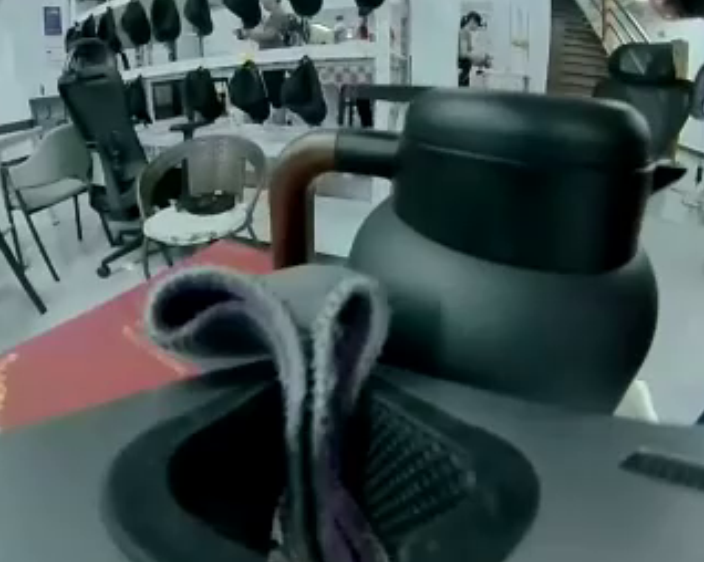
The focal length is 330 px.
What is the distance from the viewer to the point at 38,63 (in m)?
2.633

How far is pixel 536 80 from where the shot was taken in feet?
9.044

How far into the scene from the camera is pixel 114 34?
117.3 centimetres

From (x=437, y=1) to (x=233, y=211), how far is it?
1.370 m

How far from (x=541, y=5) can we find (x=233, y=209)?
11.402ft

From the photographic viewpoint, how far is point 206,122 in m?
1.367

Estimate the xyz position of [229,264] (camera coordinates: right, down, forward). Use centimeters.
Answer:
(-12.7, -1.4, 33.3)

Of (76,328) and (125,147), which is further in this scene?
(125,147)

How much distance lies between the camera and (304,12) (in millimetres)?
973

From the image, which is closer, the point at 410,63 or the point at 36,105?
the point at 410,63

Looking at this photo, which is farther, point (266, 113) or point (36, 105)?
point (36, 105)

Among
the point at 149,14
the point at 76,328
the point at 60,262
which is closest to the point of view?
the point at 76,328

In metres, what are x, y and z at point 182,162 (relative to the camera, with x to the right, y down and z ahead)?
(-0.761, -0.512, 1.305)

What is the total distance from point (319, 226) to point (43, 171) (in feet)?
4.717

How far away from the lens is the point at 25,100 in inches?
105.12

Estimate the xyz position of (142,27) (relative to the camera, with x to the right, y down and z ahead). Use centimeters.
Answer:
(-102.6, -121.6, 112.7)

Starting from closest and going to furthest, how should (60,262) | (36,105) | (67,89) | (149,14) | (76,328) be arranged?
(76,328), (67,89), (149,14), (60,262), (36,105)

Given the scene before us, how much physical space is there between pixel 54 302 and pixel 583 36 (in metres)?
6.549

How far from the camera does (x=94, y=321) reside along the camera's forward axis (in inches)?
9.34

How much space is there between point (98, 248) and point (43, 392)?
208.2 cm

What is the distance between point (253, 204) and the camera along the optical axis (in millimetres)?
1181

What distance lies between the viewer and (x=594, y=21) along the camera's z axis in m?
3.613

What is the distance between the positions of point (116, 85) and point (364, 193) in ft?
5.059
